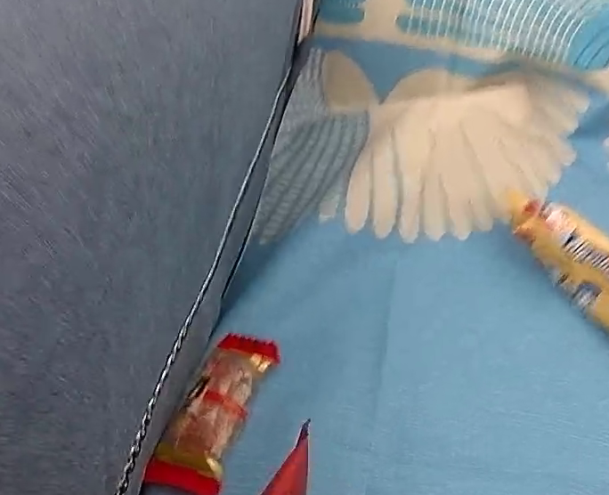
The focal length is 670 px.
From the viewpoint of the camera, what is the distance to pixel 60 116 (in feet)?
0.45

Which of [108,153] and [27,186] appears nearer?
[27,186]

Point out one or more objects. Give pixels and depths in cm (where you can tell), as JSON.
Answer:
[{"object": "red-and-clear snack", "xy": [215, 413]}, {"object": "thin dark red snack wrapper", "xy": [287, 489]}, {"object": "blue sheet", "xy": [477, 489], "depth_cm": 22.1}, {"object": "yellow snack bar", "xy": [602, 280], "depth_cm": 27.8}]

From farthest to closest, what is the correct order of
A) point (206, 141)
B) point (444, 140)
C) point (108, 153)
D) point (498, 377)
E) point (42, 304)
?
point (444, 140) > point (498, 377) > point (206, 141) > point (108, 153) > point (42, 304)

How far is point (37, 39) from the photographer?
0.14 meters

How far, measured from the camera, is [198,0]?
0.21 meters

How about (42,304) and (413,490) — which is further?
(413,490)

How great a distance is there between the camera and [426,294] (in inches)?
11.33

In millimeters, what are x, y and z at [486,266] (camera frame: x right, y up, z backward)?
(85, -7, -305)

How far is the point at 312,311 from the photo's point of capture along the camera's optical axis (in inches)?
10.81

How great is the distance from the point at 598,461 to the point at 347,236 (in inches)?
5.73

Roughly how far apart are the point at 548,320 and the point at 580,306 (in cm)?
1.9

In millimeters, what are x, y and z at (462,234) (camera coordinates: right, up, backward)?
(76, 8, -316)

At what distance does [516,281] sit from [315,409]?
0.12m

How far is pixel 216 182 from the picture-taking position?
23.0cm

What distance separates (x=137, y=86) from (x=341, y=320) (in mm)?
141

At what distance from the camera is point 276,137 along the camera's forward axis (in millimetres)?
371

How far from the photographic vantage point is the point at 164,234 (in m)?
0.18
